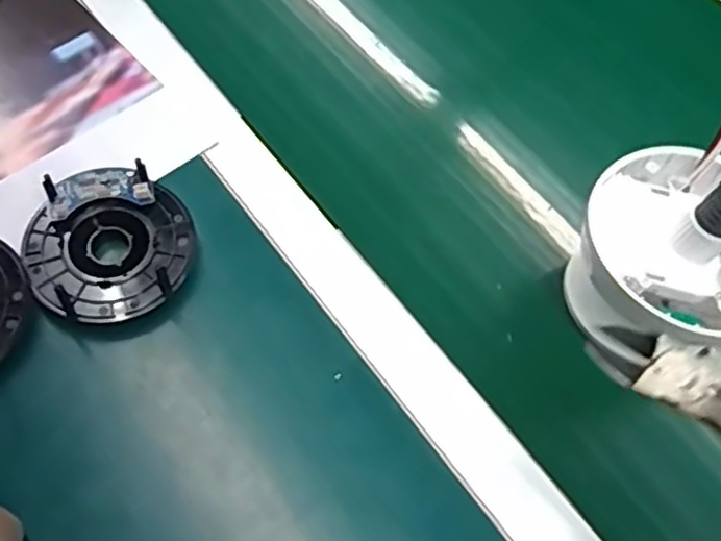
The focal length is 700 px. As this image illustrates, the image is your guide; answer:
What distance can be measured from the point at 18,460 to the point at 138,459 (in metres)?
0.065

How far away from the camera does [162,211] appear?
0.430 metres

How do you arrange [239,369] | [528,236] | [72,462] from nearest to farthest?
1. [72,462]
2. [239,369]
3. [528,236]

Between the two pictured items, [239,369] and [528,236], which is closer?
[239,369]

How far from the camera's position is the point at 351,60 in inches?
21.29

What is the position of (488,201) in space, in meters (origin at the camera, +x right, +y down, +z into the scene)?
(0.088, -0.048, 0.499)

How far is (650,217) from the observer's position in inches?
16.40

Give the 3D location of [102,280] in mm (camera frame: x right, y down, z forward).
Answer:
(-154, 6, 404)

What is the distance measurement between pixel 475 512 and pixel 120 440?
19.9 cm

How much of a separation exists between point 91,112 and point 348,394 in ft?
0.887

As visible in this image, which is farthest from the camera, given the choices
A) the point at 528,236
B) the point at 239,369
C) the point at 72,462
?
the point at 528,236

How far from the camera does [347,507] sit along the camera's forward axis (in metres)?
0.377

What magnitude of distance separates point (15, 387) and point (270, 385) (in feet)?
0.478

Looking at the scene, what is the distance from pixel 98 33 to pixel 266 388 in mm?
309

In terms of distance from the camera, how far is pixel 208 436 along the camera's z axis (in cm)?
38.5

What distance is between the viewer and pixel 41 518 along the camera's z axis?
0.353 m

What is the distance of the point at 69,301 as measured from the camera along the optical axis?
15.42 inches

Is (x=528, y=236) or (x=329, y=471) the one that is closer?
(x=329, y=471)

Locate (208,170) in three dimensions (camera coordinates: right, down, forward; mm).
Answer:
(-103, -68, 470)

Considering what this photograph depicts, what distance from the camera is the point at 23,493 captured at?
1.172ft

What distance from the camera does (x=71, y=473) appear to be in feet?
1.201

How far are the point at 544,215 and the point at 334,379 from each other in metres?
0.193
